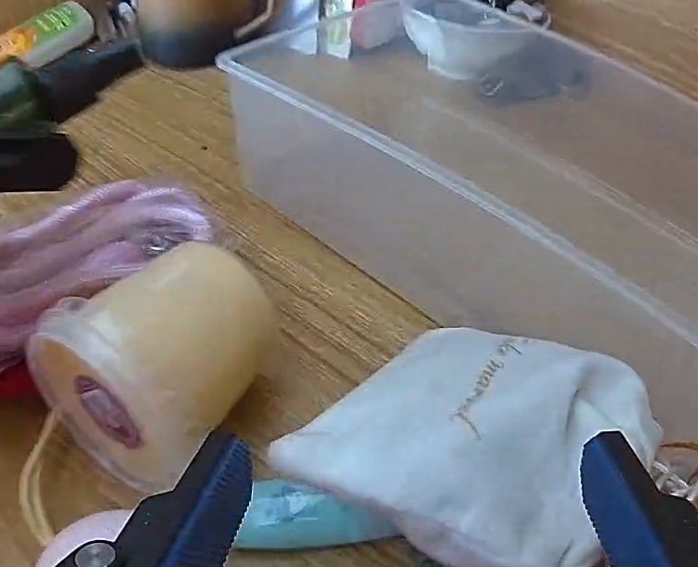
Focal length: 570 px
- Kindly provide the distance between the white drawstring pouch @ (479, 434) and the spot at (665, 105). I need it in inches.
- 8.6 inches
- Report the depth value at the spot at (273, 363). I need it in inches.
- 8.7 inches
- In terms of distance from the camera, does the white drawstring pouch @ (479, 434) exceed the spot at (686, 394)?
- Nope
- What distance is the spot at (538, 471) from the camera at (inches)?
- 5.1 inches
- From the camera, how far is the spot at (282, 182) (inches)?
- 10.3 inches
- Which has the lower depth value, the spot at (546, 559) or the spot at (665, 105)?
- The spot at (546, 559)
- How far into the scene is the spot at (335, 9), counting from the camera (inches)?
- 14.6 inches
